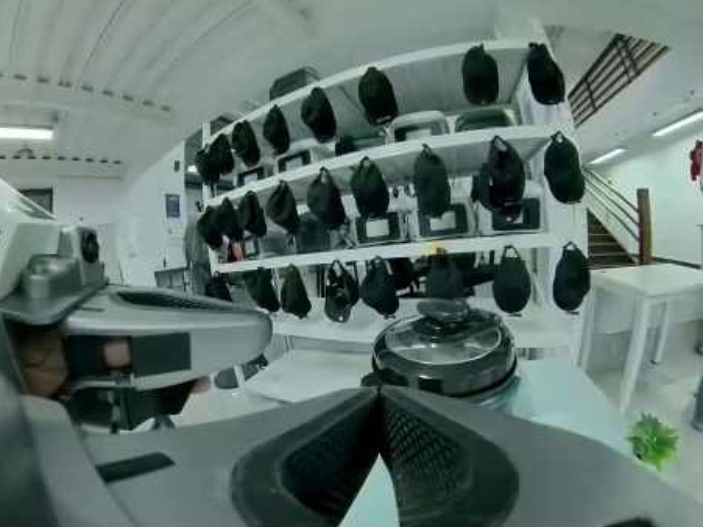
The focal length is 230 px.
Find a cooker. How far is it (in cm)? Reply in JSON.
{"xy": [446, 351], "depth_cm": 33.7}
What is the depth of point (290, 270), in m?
1.109
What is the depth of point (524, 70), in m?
0.847
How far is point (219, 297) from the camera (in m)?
1.275
